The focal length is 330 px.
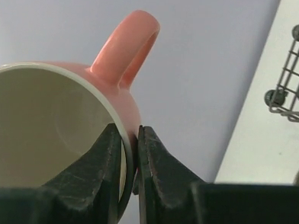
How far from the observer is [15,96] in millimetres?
152

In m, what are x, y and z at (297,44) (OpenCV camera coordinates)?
(0.318, -0.145, 0.713)

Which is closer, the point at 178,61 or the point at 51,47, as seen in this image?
the point at 51,47

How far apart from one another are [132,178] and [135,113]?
0.113 feet

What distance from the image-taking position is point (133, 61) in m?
0.149

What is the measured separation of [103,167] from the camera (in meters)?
0.094

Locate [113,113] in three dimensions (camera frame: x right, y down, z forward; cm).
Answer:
(-1.4, 0.0, 12.6)

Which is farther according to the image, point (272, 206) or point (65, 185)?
point (65, 185)

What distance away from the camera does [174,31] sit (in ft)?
2.781

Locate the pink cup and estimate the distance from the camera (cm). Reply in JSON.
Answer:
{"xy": [21, 128], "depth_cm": 16.5}

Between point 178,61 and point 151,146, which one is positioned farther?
point 178,61

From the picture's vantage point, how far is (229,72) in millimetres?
872

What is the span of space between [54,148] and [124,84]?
61 millimetres

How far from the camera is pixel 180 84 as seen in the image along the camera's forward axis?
2.787ft

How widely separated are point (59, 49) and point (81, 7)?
0.119 metres

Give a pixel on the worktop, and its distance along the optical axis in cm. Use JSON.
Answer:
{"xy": [272, 159], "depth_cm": 63.9}

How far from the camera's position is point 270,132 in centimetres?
67.9

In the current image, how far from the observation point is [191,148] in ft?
2.800

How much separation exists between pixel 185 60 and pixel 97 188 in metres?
0.796
